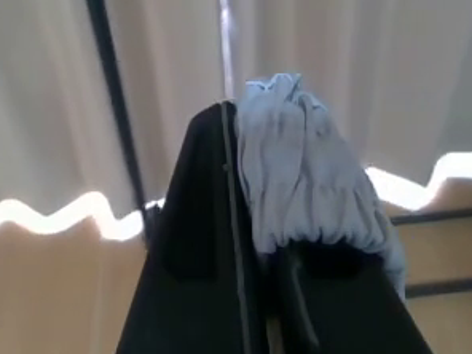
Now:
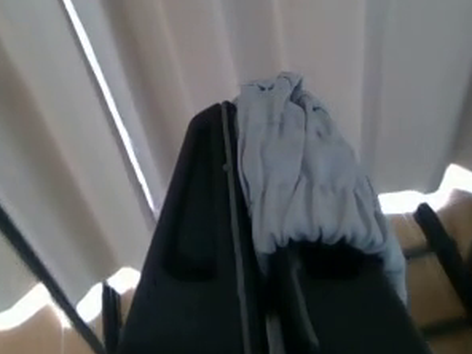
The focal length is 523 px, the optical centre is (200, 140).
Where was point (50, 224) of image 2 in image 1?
hidden
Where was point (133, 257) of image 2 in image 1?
hidden
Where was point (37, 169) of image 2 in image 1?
[124, 45]
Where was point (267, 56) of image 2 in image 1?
out of view
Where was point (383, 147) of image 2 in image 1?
[468, 89]
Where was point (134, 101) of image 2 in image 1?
out of view
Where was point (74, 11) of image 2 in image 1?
out of view
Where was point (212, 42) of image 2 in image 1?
out of view
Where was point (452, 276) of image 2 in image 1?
out of view
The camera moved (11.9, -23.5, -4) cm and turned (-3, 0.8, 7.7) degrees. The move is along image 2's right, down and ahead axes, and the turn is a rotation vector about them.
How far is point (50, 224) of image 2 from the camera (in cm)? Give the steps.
Match in image 1: hidden, so can't triangulate
Depth by eye ≈ 98.8 cm
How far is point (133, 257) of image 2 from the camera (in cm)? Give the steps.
Match in image 1: hidden, so can't triangulate
Depth by eye ≈ 113.8 cm
